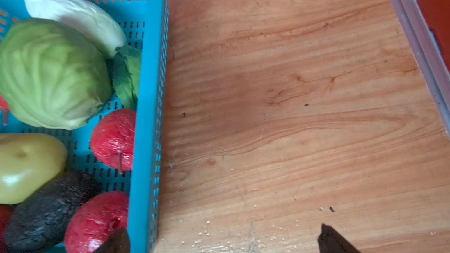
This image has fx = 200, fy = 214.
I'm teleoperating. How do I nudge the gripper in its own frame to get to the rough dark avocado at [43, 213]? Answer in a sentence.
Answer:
The gripper should go 6.4in to the left, 2.4in down and 2.6in forward.
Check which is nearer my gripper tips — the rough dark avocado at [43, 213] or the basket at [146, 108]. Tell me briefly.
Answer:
Nearer: the basket
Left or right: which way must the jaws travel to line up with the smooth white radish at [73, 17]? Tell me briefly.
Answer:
Left!
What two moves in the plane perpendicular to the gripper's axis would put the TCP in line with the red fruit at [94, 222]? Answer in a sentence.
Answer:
The sideways and vertical offset from the gripper's axis to the red fruit at [94, 222] is 4.2in to the left and 2.2in down.
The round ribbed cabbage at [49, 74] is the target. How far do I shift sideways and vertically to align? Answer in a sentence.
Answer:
Adjust 5.8in to the left and 1.9in up.
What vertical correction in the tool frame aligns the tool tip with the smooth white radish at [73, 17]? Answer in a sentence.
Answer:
You need 3.5in up.
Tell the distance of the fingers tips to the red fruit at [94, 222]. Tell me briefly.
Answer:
My estimate: 5.2in.
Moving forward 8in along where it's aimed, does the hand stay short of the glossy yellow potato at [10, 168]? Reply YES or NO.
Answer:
NO
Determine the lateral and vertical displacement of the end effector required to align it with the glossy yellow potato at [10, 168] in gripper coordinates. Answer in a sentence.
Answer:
You'd move 7.9in to the left and 1.2in down.
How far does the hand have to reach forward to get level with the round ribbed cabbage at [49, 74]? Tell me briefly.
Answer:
Approximately 4.2in.
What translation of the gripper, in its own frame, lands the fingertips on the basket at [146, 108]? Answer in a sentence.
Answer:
Using the gripper's own axes, the move from the fingertips to the basket at [146, 108] is 2.0in to the left, 1.5in up and 2.4in forward.
